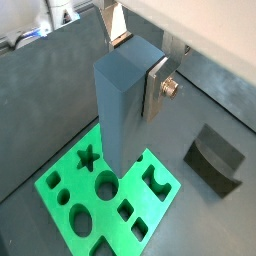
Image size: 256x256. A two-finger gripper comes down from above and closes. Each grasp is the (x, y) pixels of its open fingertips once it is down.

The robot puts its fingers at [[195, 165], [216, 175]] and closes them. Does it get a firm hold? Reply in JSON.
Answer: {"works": false, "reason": "finger_hits_object"}

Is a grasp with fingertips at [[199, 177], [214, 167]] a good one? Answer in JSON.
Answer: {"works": true}

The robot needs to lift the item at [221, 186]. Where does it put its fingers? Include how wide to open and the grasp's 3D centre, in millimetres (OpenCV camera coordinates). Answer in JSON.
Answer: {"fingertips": [[193, 170], [205, 153]], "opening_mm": 54, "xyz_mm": [189, 62, 393]}

